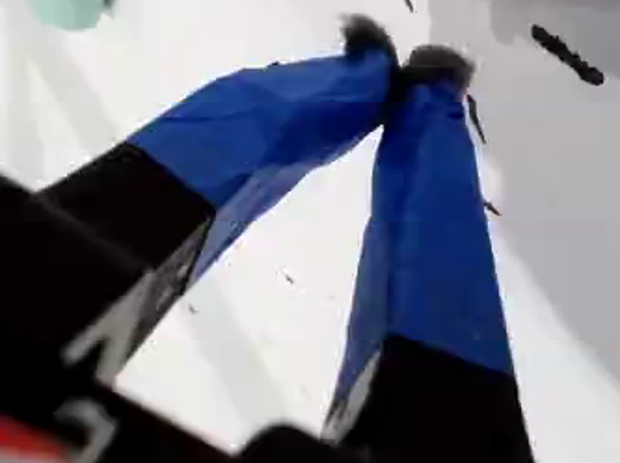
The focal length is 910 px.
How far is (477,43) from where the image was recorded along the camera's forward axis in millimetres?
171

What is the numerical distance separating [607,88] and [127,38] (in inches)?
7.94

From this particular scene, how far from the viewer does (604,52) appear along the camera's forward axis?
0.487ft

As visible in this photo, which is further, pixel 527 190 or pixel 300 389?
pixel 300 389

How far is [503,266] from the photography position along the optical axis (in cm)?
18.8

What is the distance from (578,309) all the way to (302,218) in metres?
0.09

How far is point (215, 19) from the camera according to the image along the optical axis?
25.4 centimetres

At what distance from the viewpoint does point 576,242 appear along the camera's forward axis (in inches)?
6.66

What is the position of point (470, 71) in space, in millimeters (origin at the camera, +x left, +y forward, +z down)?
(-31, 175, -31)

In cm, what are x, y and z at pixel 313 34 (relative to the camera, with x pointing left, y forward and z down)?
(-0.1, 21.6, -4.7)

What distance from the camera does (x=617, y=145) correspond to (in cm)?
15.3

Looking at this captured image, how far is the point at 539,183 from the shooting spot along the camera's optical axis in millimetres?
171

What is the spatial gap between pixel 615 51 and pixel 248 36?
0.390 ft

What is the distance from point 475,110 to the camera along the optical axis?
0.585 ft

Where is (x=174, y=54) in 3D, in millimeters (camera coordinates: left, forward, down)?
(42, 286, -55)

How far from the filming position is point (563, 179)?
16.6 cm
